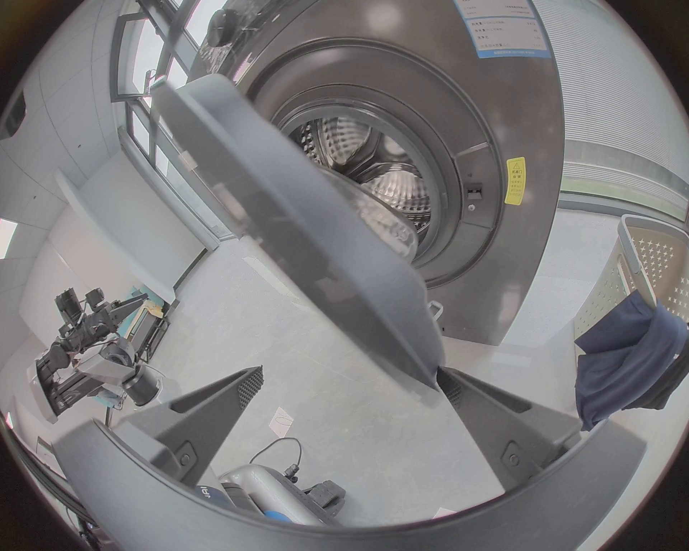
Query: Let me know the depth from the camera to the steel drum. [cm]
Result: roughly 53.7 cm
